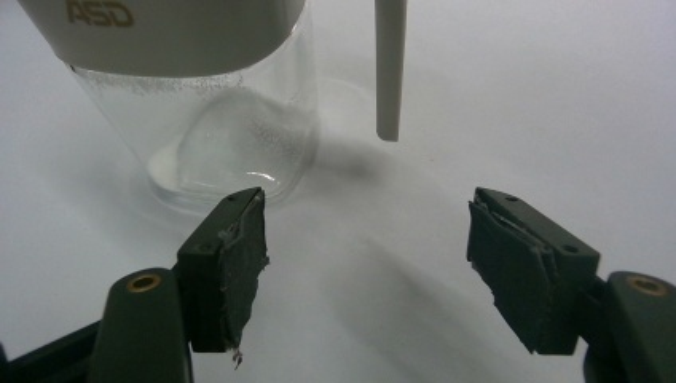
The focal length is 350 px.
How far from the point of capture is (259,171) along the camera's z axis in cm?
16.0

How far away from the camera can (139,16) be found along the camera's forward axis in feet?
0.260

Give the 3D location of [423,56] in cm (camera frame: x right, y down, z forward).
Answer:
(5.2, -8.1, 20.8)

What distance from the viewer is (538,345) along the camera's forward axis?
7.0 centimetres

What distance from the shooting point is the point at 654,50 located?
0.206 meters

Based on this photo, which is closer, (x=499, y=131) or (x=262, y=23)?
(x=262, y=23)

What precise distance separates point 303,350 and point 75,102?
7.32 inches

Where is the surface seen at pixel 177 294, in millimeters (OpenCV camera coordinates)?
(-29, 19, 62)

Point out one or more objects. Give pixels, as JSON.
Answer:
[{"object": "jar", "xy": [198, 102]}]

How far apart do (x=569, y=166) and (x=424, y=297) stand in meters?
0.096

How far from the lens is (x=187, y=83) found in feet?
0.326

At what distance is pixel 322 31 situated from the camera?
0.227 metres

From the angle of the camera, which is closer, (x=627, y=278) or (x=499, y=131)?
(x=627, y=278)

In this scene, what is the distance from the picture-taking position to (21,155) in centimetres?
17.0

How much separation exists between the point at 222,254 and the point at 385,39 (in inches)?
3.11

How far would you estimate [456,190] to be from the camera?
5.99 inches

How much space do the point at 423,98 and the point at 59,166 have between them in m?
0.185

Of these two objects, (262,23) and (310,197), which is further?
(310,197)
